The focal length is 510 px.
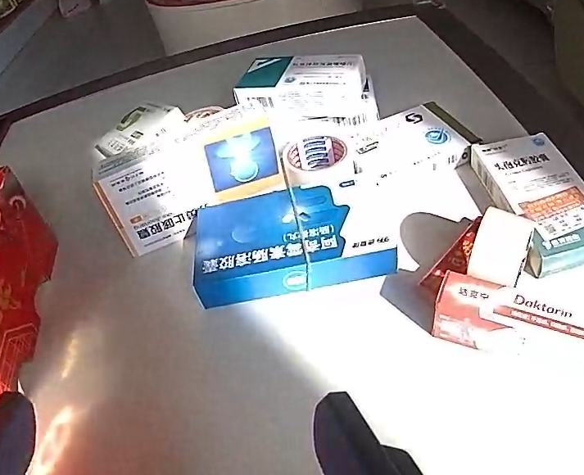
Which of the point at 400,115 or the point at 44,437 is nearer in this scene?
the point at 44,437

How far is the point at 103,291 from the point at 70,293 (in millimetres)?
30

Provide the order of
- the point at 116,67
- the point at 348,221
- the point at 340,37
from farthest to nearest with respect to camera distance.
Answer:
1. the point at 116,67
2. the point at 340,37
3. the point at 348,221

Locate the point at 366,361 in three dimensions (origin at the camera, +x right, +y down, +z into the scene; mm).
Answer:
(44, 69, 282)

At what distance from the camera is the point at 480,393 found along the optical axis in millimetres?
256

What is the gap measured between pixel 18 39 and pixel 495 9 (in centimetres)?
248.3

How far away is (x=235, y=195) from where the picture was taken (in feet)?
1.209

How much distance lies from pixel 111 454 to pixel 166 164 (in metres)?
0.191

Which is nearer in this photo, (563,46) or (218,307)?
(218,307)

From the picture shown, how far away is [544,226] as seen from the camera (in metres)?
0.303

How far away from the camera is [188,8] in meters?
1.438

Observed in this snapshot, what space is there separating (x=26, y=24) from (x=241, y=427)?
3106 millimetres

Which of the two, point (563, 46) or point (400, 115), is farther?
point (563, 46)

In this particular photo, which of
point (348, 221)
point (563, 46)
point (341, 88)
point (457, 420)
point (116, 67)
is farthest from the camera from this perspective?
point (116, 67)

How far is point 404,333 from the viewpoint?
11.46 inches

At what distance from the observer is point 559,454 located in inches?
8.68

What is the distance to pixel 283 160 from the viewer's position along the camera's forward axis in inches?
14.90

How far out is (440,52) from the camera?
1.711 ft

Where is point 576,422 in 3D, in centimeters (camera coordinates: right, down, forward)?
(16.0, 9.3, 23.0)

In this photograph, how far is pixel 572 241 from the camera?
29.0 cm

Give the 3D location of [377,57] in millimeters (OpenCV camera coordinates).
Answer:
(101, -198, 534)

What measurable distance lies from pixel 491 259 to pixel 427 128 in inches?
6.43

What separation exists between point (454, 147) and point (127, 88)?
1.387 feet
